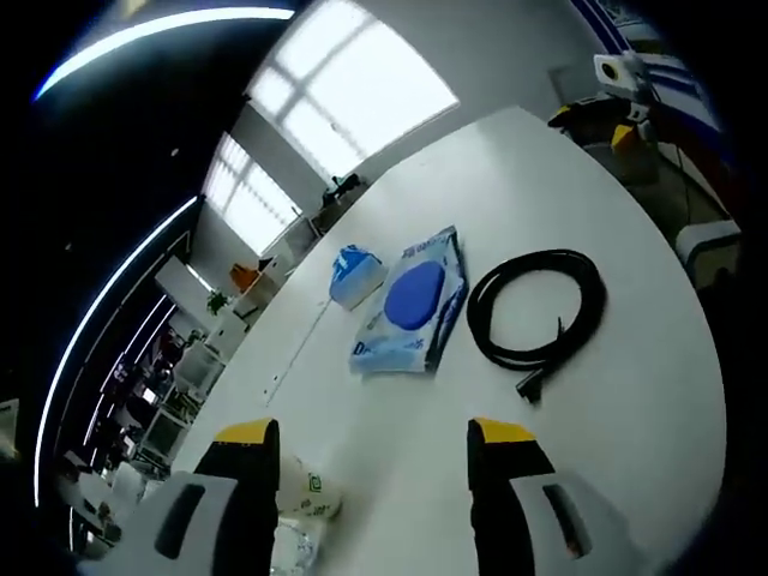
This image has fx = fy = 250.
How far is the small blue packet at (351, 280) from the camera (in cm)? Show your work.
Actual size ≈ 10.3 cm
Edge pixels: (337, 303), (369, 252)
Size in the image = √((369 - 337)² + (303 - 252)²) = 60 px
Distance = focal length · actual size / size in the image = 250 · 10.3 / 60 = 42.9 cm
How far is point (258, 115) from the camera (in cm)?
215.5
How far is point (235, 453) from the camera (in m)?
0.072
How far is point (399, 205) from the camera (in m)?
0.769
